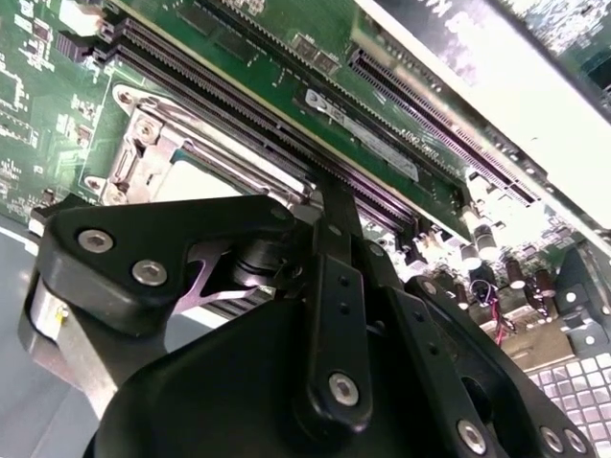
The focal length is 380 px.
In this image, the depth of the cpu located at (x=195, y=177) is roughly 16 cm.
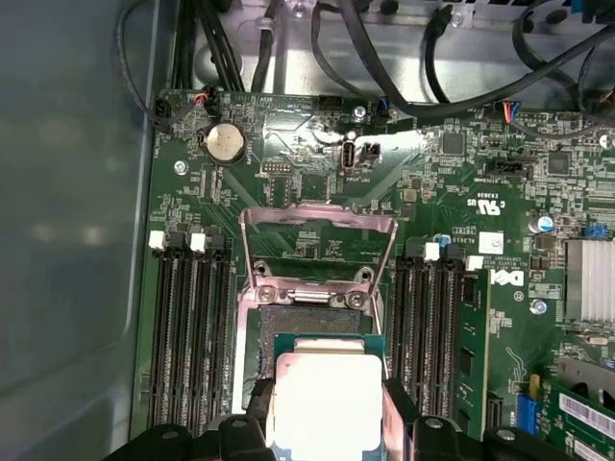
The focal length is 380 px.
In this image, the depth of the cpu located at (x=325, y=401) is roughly 15 cm.
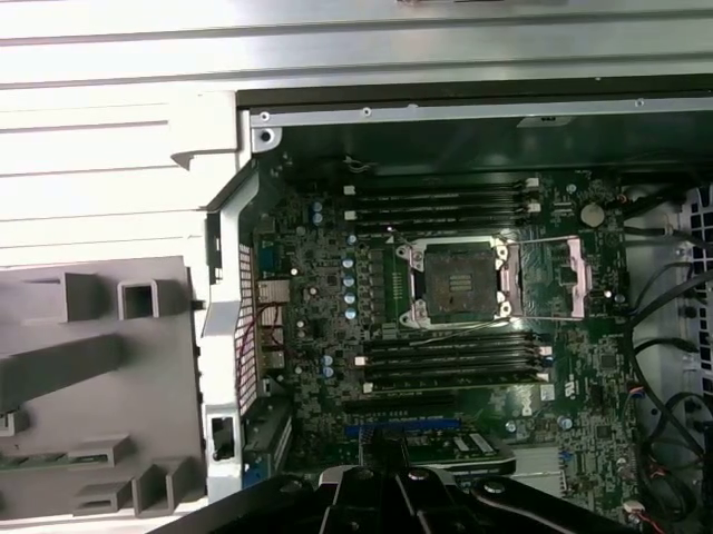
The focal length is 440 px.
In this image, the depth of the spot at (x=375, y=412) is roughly 36 cm.
